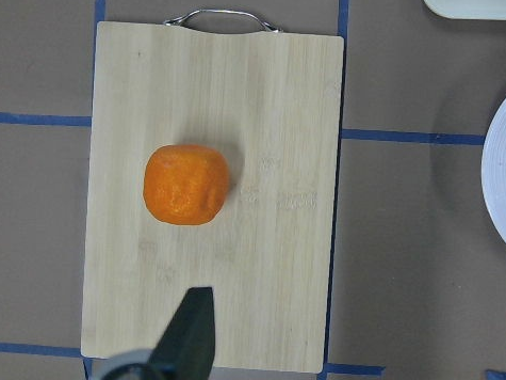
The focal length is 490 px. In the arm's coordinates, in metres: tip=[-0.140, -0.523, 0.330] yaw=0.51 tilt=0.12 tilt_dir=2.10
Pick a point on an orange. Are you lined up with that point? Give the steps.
Orange: at (185, 187)
Spot straight below the gripper: (336, 185)
Error right in the image ≈ -0.130 m
Error up in the image ≈ 0.010 m
Image right, in the arm's axes = (cos(yaw), sin(yaw)) = (cos(0.51), sin(0.51)) = (0.873, 0.488)
Image up, in the arm's axes = (-sin(yaw), cos(yaw)) = (-0.488, 0.873)
Move = error right × image right + error up × image up = -0.130 × (0.873, 0.488) + 0.010 × (-0.488, 0.873) = (-0.118, -0.055) m
New position = tip + move = (-0.140, -0.523) + (-0.118, -0.055) = (-0.258, -0.578) m
Distance to move = √((-0.118)² + (-0.055)²) = 0.130 m
Lined up (within 0.02 m)? 0.130 ≥ 0.02, so no
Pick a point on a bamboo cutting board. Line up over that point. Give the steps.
Bamboo cutting board: at (255, 96)
Spot straight below the gripper: (336, 185)
Error right in the image ≈ -0.080 m
Error up in the image ≈ 0.091 m
Image right, in the arm's axes = (cos(yaw), sin(yaw)) = (cos(0.51), sin(0.51)) = (0.873, 0.488)
Image up, in the arm's axes = (-sin(yaw), cos(yaw)) = (-0.488, 0.873)
Move = error right × image right + error up × image up = -0.080 × (0.873, 0.488) + 0.091 × (-0.488, 0.873) = (-0.114, 0.040) m
New position = tip + move = (-0.140, -0.523) + (-0.114, 0.040) = (-0.254, -0.483) m
Distance to move = √((-0.114)² + 0.040²) = 0.121 m
Lined up before the move (within 0.02 m)? 0.121 ≥ 0.02, so no
